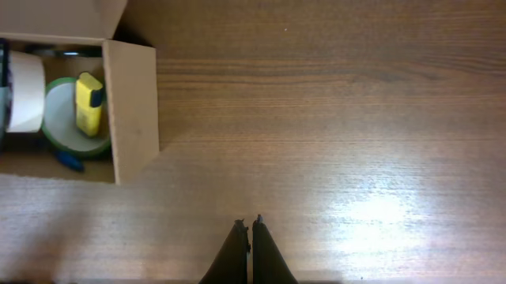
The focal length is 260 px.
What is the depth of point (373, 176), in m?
0.34
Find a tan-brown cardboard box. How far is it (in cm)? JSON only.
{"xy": [77, 22], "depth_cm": 22.3}
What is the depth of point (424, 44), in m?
0.29
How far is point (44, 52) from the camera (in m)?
0.30
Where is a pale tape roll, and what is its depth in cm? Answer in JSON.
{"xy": [27, 68], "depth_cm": 26.2}
